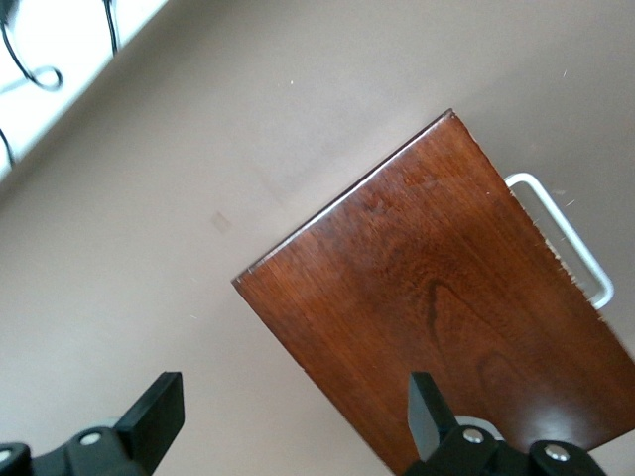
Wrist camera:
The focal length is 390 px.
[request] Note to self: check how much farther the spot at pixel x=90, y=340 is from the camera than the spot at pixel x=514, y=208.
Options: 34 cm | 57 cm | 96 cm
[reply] 34 cm
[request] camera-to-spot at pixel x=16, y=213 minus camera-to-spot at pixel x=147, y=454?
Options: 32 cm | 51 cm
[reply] 51 cm
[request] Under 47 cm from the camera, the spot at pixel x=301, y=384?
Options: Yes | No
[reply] No
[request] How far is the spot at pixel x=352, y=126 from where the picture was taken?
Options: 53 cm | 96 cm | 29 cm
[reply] 53 cm
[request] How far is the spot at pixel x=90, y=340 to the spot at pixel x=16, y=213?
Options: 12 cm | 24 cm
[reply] 24 cm
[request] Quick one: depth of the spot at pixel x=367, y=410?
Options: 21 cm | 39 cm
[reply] 39 cm
